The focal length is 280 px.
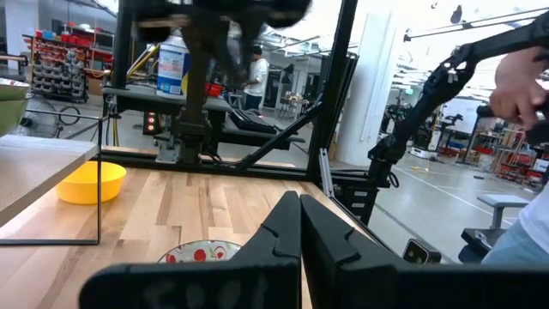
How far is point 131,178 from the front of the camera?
2.096ft

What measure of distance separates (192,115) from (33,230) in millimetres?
376

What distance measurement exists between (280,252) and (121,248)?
0.410 m

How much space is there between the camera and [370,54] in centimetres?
343.7

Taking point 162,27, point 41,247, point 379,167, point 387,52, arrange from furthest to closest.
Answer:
point 387,52, point 379,167, point 41,247, point 162,27

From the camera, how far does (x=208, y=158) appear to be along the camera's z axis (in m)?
0.853

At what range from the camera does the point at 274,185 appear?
0.770 meters

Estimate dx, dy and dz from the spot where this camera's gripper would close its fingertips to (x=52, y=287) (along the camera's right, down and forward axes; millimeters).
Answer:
(-259, 125, 196)

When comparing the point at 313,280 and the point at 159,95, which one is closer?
the point at 313,280

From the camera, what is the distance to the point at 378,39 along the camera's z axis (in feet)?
11.149

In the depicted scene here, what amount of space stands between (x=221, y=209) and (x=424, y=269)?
0.560 meters

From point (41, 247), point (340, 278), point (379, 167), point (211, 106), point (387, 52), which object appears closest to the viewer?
point (340, 278)

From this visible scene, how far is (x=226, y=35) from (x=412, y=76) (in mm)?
4605

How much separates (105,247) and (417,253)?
19.00 inches

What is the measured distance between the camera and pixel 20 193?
0.699 ft

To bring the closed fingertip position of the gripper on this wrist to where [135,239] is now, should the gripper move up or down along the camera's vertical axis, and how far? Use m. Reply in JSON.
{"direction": "down", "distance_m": 0.105}

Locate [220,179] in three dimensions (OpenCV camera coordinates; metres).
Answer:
(-0.148, 0.059, 0.737)

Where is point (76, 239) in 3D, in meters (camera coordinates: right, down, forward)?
(-0.286, 0.118, 0.393)

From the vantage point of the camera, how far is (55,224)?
420 millimetres

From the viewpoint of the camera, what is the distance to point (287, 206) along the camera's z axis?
0.296ft

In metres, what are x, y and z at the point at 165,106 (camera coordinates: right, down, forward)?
(-0.401, -0.183, 1.002)

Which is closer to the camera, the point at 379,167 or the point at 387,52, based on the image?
the point at 379,167

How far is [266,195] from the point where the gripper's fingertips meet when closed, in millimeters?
589

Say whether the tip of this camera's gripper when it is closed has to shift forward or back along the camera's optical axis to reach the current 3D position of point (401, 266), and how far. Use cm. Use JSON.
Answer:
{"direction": "back", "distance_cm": 7.1}

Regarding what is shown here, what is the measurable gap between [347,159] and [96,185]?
336.9 cm

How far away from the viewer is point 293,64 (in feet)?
13.388

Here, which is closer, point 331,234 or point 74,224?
point 331,234
